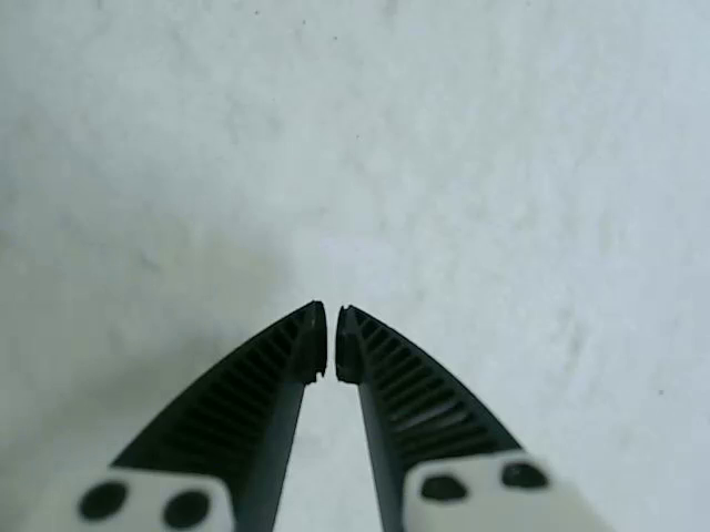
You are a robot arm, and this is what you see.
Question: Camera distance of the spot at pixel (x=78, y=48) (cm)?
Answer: 13.7 cm

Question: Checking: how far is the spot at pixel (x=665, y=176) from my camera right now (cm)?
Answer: 23.0 cm

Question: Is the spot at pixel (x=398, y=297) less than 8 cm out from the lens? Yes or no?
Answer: no

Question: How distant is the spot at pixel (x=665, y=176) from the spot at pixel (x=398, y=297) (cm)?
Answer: 14.8 cm

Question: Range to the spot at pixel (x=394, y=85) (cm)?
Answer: 17.5 cm

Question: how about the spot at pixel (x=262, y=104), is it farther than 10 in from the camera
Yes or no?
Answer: no

